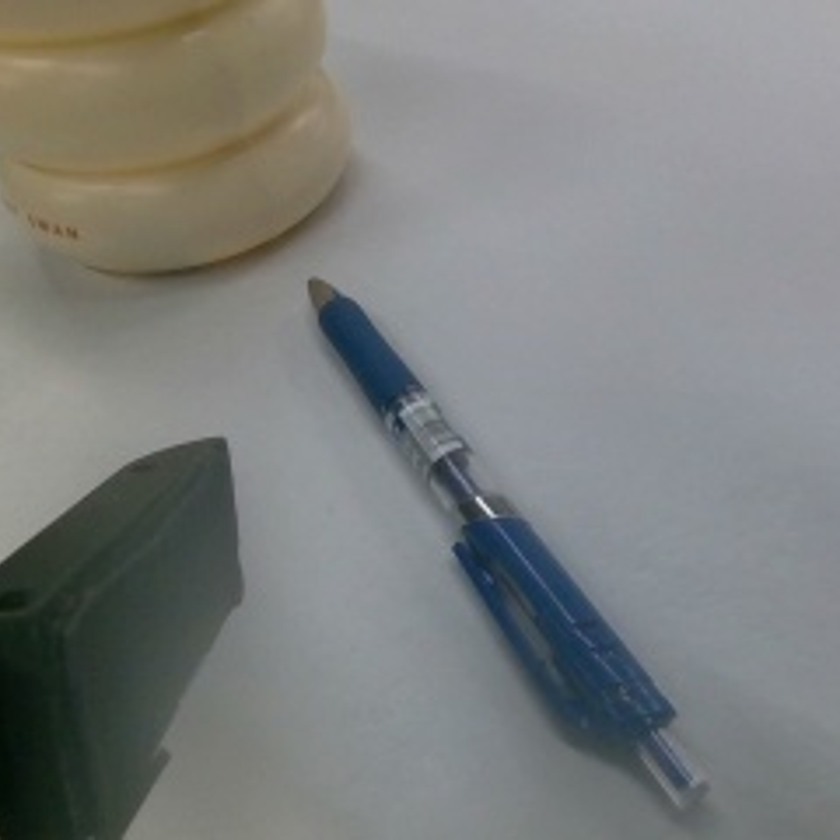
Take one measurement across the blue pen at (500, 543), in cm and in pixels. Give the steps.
Physical size ~ 1.4 cm
Edges: (466, 570), (527, 523)
Apparent size = sqrt((527 - 466)**2 + (570 - 523)**2) = 77 px
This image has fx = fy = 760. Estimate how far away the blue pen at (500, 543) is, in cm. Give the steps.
Distance = focal length * physical size / apparent size = 760 * 1.4 / 77 = 13.8 cm
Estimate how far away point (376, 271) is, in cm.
21.2
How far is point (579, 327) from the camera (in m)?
0.19
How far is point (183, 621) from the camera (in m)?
0.08
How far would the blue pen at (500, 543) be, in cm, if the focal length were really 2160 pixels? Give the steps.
Distance = focal length * physical size / apparent size = 2160 * 1.4 / 77 = 39.3 cm
